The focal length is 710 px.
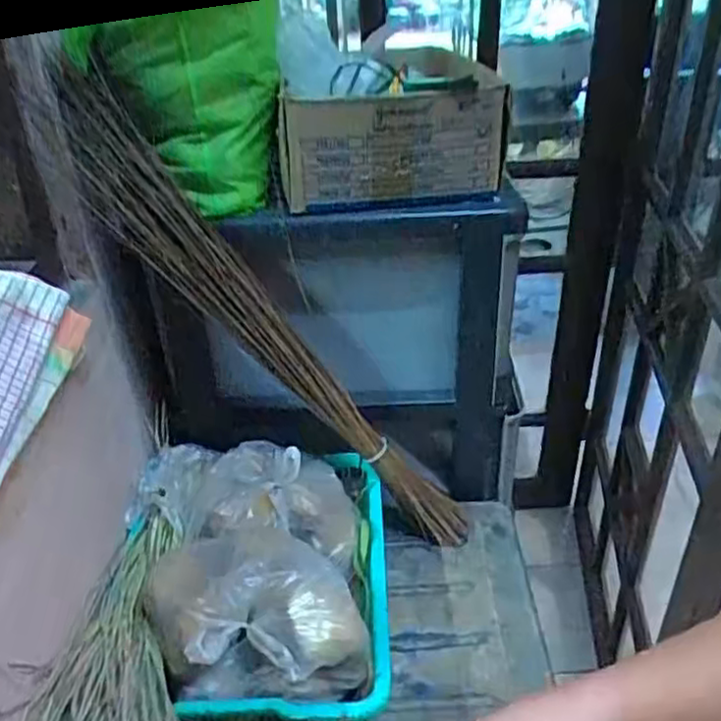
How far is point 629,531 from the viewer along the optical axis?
1355mm

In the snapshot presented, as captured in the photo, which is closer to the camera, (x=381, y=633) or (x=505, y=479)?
(x=381, y=633)

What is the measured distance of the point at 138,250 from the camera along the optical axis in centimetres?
77.8

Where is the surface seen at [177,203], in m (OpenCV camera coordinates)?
(-0.202, -0.172, 0.783)

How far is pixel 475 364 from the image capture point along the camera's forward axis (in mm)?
976

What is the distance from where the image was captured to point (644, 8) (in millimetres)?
1339

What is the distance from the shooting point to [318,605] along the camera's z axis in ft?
2.264

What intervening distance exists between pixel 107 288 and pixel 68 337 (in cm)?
13.8

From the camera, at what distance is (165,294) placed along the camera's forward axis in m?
0.825

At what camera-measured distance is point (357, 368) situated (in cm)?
95.5

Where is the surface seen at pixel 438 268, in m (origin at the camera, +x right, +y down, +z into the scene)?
(0.098, -0.115, 0.895)

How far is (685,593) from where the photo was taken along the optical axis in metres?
1.038

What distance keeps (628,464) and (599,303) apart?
391mm

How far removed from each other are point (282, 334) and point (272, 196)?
165 millimetres

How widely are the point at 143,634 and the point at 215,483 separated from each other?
0.198 metres

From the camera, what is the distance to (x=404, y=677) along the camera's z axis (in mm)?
805

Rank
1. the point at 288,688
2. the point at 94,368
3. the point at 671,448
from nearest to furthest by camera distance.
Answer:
the point at 288,688, the point at 94,368, the point at 671,448

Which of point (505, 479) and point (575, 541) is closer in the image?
point (505, 479)

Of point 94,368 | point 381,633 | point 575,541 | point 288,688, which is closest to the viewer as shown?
point 288,688

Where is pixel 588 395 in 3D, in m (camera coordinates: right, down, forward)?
(0.563, 0.086, 1.756)

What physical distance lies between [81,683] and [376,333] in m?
0.522

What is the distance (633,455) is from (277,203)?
3.163ft

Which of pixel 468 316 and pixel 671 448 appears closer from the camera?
pixel 468 316
